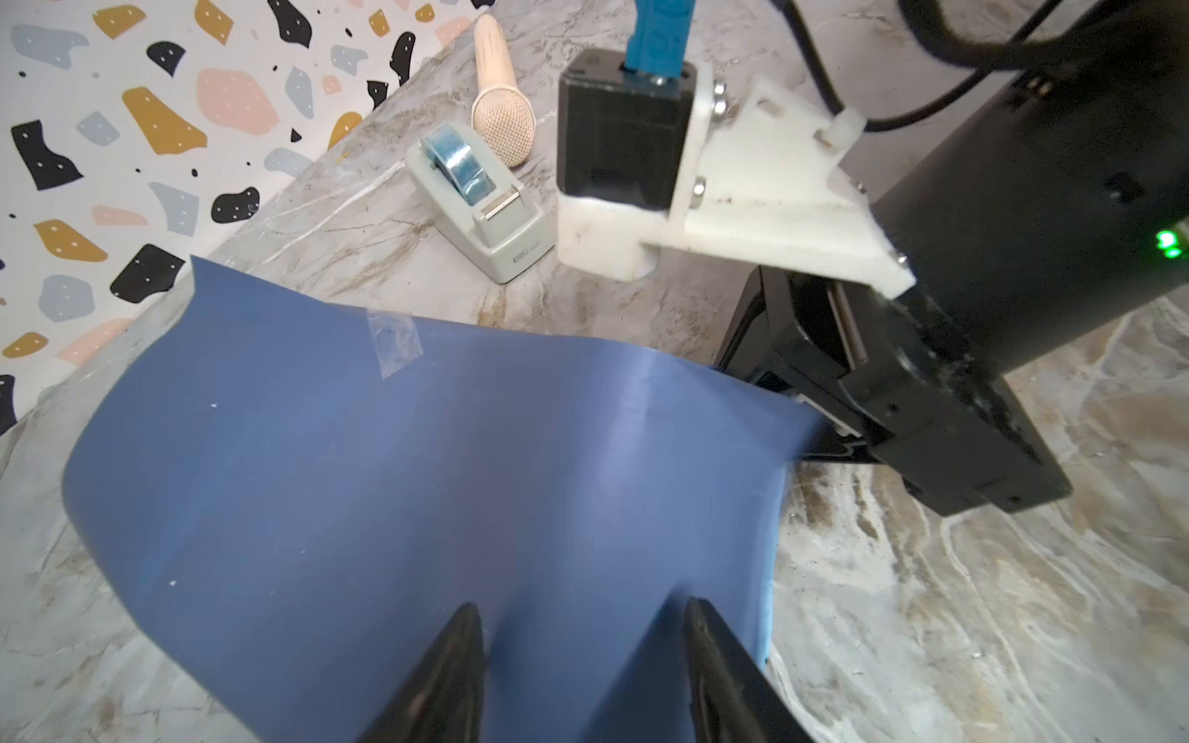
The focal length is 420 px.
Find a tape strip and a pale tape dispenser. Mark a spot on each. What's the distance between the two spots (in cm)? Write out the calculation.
Tape strip: at (394, 329), depth ≈ 17.3 cm
Pale tape dispenser: at (489, 218), depth ≈ 25.1 cm
Offset in the image plane ≈ 7.7 cm
Depth offset = 25.1 - 17.3 = 7.8 cm
Straight-line distance = √(offset in the image plane² + depth offset²) = √(7.7² + 7.8²) = 11.0 cm
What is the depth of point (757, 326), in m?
0.140
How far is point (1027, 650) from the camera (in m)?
0.142
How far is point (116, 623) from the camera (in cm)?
23.1
